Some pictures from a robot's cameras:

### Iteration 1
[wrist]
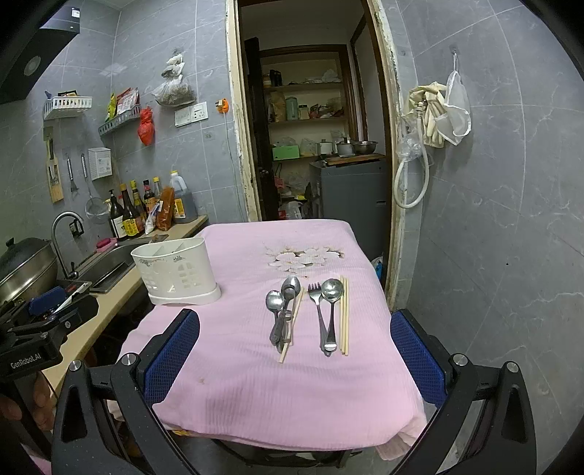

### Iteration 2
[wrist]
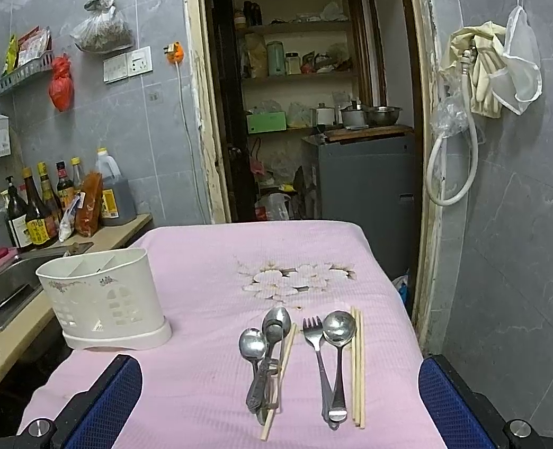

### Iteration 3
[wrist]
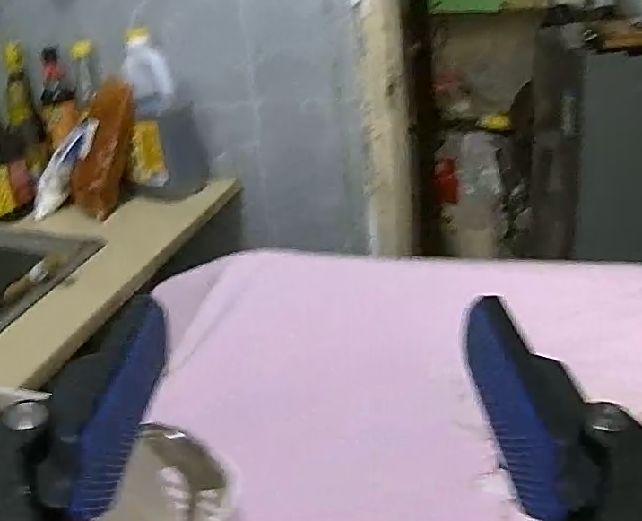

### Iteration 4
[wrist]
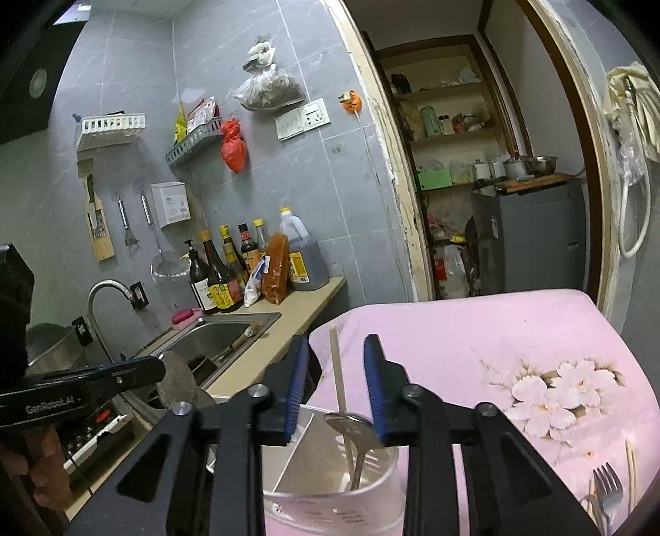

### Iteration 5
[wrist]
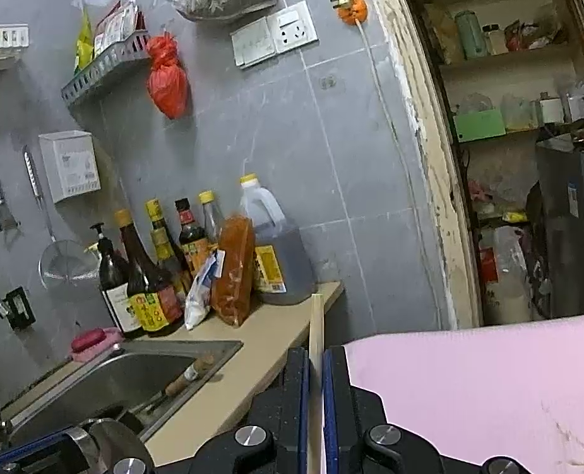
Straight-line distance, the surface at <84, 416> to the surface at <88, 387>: 6.0 centimeters.
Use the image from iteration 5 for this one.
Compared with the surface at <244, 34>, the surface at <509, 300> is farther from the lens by 74.2 centimeters.
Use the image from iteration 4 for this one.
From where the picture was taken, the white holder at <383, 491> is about 10.1 centimeters away.
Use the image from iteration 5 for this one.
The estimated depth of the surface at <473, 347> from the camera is 37.1 centimeters.
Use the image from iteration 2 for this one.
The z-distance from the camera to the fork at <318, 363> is 34.3 centimeters.
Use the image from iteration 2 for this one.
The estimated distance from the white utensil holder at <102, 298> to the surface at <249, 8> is 219.6 centimeters.
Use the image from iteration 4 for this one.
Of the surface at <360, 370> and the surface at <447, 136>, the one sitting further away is the surface at <447, 136>.
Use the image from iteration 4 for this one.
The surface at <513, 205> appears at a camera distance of 80.3 centimeters.
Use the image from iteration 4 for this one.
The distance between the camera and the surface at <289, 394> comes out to 7.9 centimeters.
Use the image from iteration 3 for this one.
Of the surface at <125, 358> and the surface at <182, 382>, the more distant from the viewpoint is the surface at <182, 382>.
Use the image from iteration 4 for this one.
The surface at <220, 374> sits 42.9 centimeters from the camera.
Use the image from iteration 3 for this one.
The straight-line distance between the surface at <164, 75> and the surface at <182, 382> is 47.2 centimeters.
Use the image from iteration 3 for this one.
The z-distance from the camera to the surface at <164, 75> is 72.2 centimeters.
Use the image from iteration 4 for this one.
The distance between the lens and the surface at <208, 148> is 78.9 centimeters.
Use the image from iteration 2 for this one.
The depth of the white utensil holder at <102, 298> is 36.9 centimeters.
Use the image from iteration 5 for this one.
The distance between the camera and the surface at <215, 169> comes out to 81.8 centimeters.
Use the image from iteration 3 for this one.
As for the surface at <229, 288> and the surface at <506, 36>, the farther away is the surface at <506, 36>.
